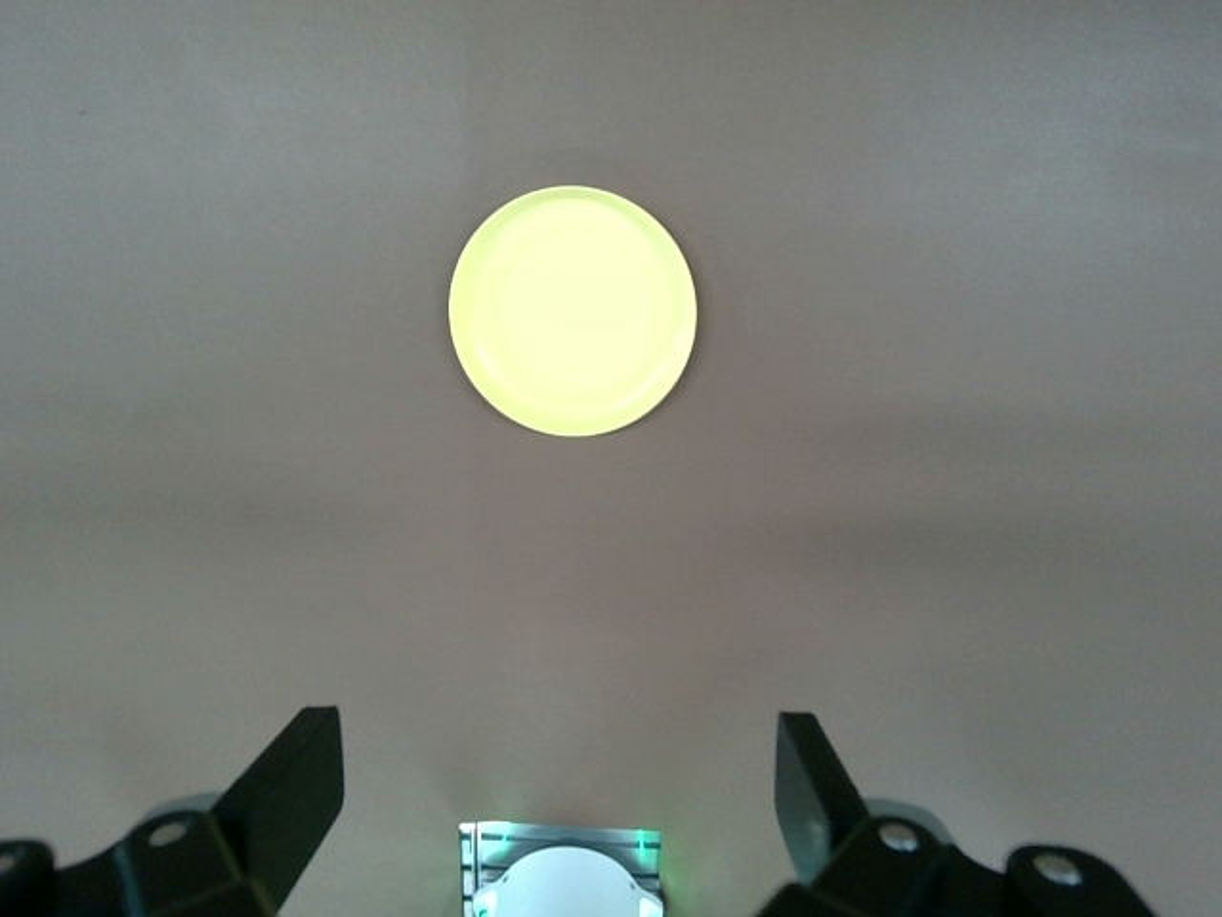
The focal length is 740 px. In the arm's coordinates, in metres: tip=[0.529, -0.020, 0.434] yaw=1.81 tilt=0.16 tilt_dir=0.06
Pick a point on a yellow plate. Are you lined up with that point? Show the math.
Yellow plate: pixel (569, 287)
Where the gripper would land: (612, 389)
Gap right in the image ~ -0.030 m
Gap up in the image ~ 0.078 m
Image right, in the arm's axes = (cos(yaw), sin(yaw)) = (cos(1.81), sin(1.81)) = (-0.237, 0.972)
Image up, in the arm's axes = (-sin(yaw), cos(yaw)) = (-0.972, -0.237)
Move = gap right * image right + gap up * image up = -0.030 * (-0.237, 0.972) + 0.078 * (-0.972, -0.237) = (-0.069, -0.048) m
Target = tip + move = (0.529, -0.020) + (-0.069, -0.048) = (0.460, -0.068) m
Length of the move = sqrt((-0.069)**2 + (-0.048)**2) = 0.084 m
Lined up (within 0.02 m)? 0.084 >= 0.02, so no
